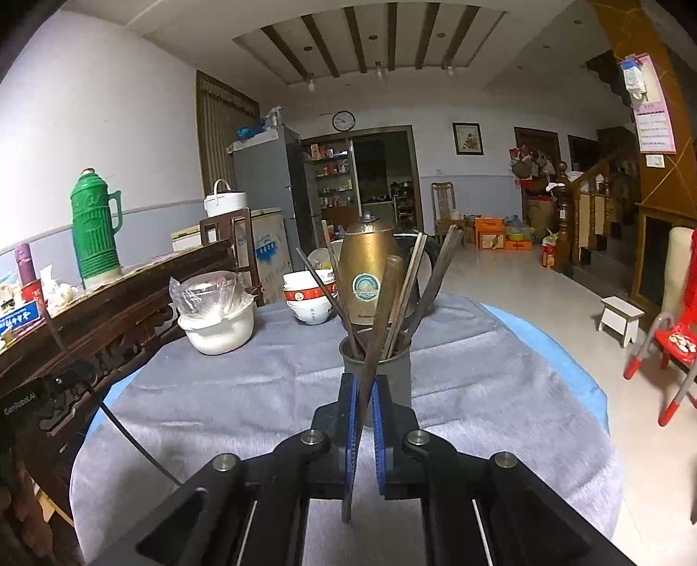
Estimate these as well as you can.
### Camera distance of pixel (140,302)? Tell me briefly.
It's 569mm away.

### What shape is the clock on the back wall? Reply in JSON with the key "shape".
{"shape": "round"}

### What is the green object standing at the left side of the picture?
It is a green thermos flask with a handle.

### Can you tell how far pixel (320,394) is from the camera? Tell me briefly.
It's roughly 383mm from the lens.

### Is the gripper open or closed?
The gripper is nearly closed, with its jaws gripping a thin stick.

### If you measured from the camera, how much farther would pixel (480,217) be than the holder near (399,373)? Tell me briefly.
By about 3955mm.

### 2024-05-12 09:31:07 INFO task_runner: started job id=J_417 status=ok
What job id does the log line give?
The log line gives the job id J_417.

